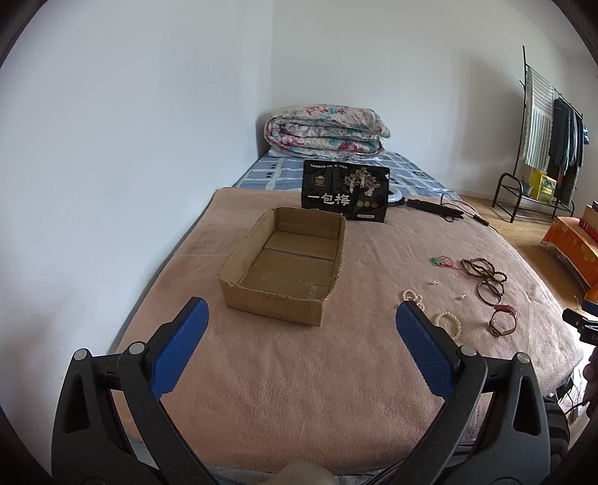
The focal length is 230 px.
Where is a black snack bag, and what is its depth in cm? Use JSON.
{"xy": [354, 191], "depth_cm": 59.8}
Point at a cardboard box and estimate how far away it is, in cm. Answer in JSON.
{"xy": [281, 273], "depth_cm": 42.2}
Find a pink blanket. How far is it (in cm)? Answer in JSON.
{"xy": [266, 393], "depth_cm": 23.5}
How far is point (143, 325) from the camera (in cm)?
29.8
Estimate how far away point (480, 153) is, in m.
1.626
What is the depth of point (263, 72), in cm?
121.9
